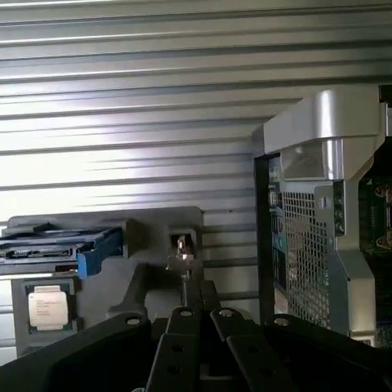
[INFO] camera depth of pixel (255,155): 348 mm
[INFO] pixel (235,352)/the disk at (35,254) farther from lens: The disk at (35,254)
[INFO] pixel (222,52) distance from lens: 364 mm
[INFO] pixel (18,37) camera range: 347 mm
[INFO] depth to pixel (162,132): 362 mm
